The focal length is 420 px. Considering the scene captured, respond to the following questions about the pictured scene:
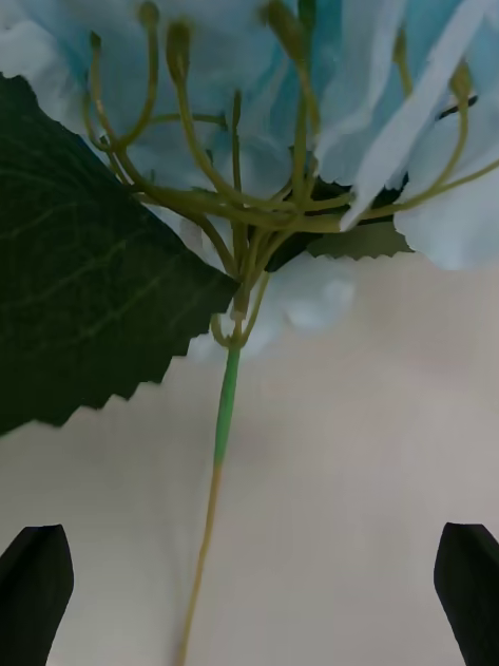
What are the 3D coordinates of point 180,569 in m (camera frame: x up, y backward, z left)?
(-0.107, -0.185, 0.031)

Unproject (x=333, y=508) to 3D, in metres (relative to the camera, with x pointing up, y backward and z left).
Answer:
(-0.072, -0.171, -0.035)

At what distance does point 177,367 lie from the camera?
0.16m

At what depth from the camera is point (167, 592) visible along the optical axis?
0.19m

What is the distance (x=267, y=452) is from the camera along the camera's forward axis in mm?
169

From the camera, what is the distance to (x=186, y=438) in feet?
0.56

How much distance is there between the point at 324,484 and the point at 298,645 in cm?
8.4

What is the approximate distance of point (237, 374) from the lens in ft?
0.53

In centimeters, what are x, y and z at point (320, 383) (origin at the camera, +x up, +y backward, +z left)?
(-1.9, -16.0, -2.7)

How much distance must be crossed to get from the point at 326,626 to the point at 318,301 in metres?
0.15

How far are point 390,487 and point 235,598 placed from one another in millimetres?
88

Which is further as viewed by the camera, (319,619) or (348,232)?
(319,619)

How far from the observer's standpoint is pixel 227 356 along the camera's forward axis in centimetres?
16.1

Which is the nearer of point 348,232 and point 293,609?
point 348,232

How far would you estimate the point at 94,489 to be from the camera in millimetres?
180

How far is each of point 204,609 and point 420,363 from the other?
0.15 m

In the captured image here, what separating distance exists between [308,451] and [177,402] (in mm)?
56

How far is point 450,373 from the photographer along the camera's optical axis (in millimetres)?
155

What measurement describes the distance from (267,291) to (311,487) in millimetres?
82

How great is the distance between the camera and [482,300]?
0.486ft

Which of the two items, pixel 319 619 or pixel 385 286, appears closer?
pixel 385 286
